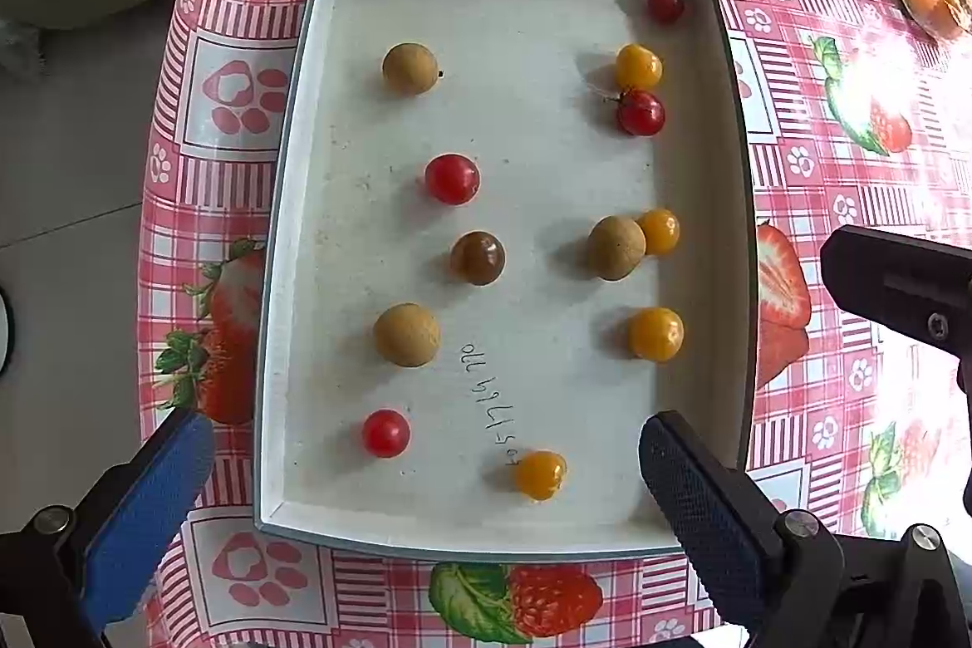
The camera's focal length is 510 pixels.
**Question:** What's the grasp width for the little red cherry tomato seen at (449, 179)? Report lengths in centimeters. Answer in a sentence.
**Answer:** The little red cherry tomato seen at (449, 179) is approximately 2.4 cm in width.

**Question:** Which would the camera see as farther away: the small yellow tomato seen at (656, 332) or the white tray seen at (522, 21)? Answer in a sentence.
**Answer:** Ranking the small yellow tomato seen at (656, 332) and the white tray seen at (522, 21) by depth, the farther comes out as the white tray.

